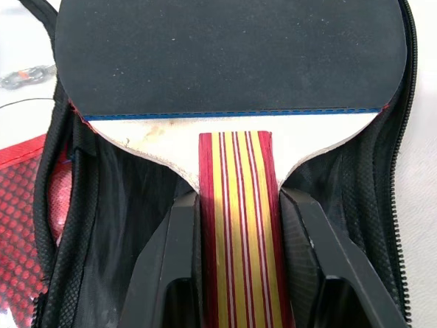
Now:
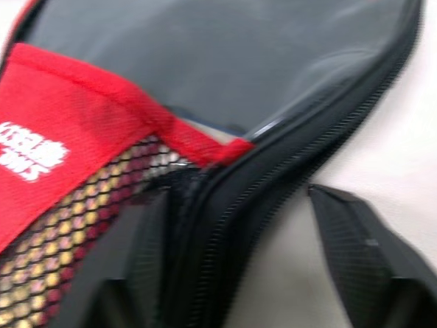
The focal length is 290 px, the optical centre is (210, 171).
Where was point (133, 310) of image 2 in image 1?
on the gripper
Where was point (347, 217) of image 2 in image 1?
on the gripper
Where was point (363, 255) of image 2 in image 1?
on the gripper
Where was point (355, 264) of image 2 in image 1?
on the gripper
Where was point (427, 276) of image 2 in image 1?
on the gripper
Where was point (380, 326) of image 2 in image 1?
on the gripper
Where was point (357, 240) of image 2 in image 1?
on the gripper
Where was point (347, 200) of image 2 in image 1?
on the gripper
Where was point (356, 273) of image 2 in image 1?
on the gripper
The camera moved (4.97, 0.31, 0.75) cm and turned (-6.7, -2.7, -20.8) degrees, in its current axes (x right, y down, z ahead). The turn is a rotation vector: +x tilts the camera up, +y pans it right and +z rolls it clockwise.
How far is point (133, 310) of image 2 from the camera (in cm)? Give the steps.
Same point in image 1: it moves with the camera, so can't triangulate
Depth by eye ≈ 6.3 cm
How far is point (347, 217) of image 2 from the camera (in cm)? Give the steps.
Same point in image 1: it moves with the camera, so can't triangulate
Depth by eye ≈ 7.7 cm
